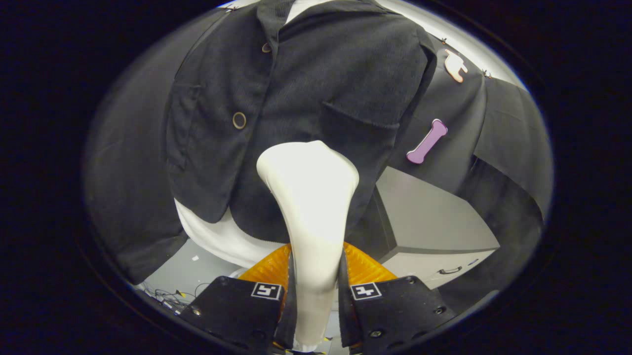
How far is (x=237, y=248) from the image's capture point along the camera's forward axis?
0.25 m

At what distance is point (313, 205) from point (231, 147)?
0.13m

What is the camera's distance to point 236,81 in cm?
13.7

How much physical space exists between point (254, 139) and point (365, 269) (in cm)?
18.3

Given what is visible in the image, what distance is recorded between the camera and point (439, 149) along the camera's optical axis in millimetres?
674

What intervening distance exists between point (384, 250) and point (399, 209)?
0.280 feet

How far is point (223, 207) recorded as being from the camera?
0.649 ft

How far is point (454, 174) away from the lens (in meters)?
0.69

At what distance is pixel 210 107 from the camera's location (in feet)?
0.50

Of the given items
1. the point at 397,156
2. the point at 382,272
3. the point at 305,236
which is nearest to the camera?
the point at 382,272

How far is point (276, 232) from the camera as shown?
0.22m

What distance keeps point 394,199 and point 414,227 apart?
7.0cm

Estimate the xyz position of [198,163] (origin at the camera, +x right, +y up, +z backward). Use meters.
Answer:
(-0.181, 0.027, -0.183)

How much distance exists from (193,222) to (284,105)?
0.30 metres

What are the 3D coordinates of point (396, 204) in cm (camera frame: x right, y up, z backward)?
(12.0, -4.6, -23.1)

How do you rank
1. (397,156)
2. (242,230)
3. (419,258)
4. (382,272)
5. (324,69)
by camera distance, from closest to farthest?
(382,272), (324,69), (419,258), (242,230), (397,156)

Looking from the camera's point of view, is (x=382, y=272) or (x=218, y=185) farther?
(x=218, y=185)

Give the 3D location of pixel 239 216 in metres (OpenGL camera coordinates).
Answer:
(-0.123, -0.064, -0.212)

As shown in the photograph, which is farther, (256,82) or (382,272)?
(256,82)

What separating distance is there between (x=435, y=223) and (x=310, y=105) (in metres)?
0.28

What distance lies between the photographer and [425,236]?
0.17 meters

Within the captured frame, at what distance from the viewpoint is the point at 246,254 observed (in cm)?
25.6

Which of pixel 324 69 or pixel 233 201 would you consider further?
pixel 233 201
